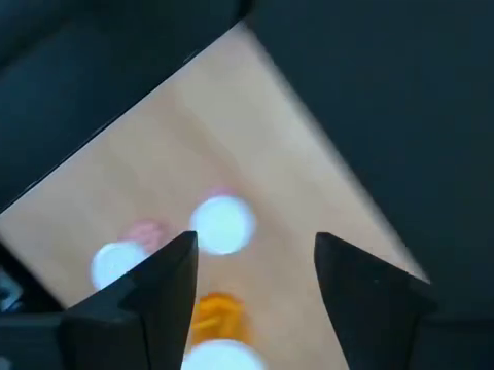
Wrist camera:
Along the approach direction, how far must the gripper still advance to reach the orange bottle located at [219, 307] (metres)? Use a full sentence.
The axial distance from the jaws to the orange bottle located at [219, 307] is 0.079 m.

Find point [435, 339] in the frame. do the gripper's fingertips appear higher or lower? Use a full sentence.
In the frame, the gripper's fingertips appear higher than point [435, 339].

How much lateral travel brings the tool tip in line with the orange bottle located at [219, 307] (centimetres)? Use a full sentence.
The horizontal offset in the image from the tool tip to the orange bottle located at [219, 307] is 1.5 cm left.

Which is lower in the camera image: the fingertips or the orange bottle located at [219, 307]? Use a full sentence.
In the camera image, the orange bottle located at [219, 307] appears lower than the fingertips.

